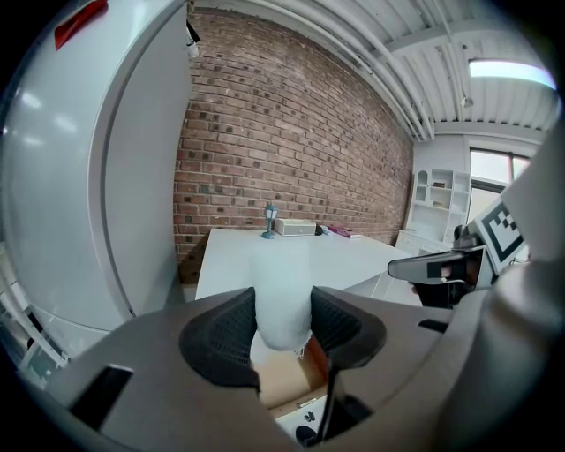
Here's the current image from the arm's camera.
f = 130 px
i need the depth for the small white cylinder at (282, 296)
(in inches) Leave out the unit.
2.8
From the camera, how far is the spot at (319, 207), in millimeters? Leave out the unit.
1034
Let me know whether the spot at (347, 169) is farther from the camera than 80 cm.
yep
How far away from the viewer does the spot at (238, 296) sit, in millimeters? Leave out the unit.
71
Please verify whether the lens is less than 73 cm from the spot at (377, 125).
nope
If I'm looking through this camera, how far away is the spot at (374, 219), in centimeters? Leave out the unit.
149.3
